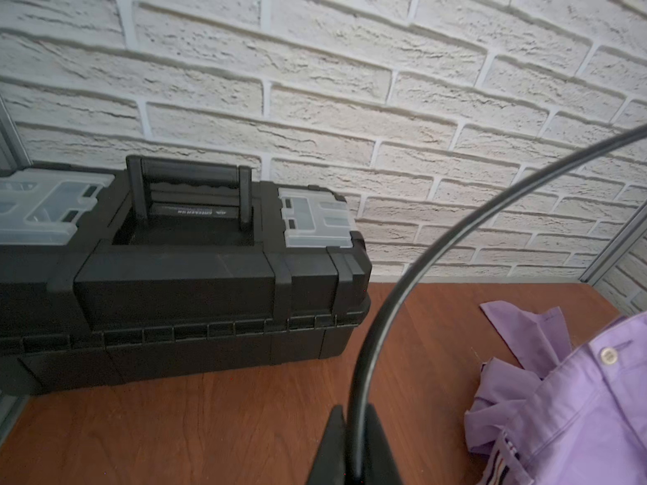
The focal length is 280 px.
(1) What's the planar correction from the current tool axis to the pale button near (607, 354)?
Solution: 21.0 centimetres to the right, 8.5 centimetres down
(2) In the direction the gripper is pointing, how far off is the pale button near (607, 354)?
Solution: about 11.0 centimetres
